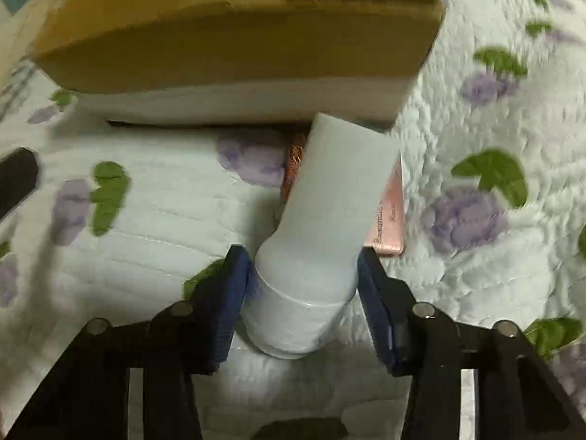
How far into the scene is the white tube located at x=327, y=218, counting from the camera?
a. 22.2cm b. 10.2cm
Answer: b.
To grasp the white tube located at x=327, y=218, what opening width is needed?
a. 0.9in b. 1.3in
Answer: b.
